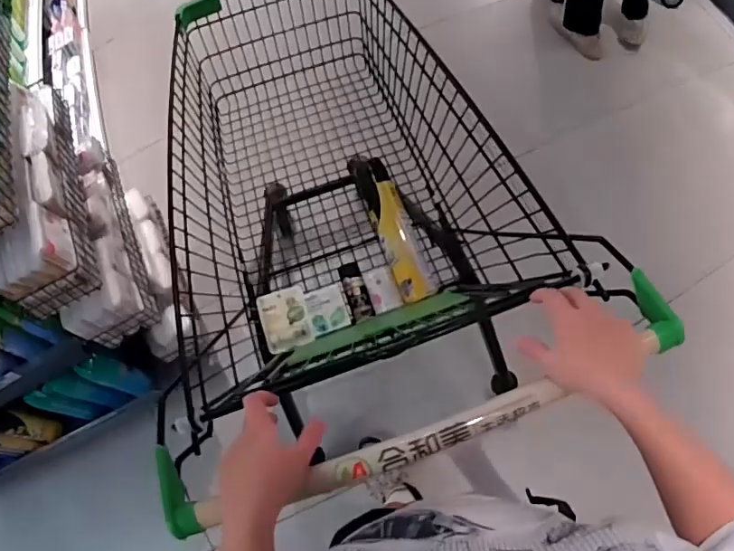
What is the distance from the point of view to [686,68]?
1722 mm

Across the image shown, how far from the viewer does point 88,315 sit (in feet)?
2.88

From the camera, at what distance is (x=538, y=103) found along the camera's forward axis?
164.8 centimetres

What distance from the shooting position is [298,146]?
1142 mm

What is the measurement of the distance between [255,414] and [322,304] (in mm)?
514

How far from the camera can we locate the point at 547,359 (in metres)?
0.48

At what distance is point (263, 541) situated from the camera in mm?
398

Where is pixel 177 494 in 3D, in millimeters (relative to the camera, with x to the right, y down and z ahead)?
(-181, 201, 467)

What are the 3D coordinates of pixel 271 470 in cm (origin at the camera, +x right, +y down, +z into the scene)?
(-8.2, 15.7, 42.9)

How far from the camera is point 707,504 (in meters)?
0.35

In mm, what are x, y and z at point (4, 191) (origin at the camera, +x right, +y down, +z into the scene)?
(-451, -92, 570)

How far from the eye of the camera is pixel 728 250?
1472 mm

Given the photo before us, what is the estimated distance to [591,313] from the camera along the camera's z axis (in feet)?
1.57
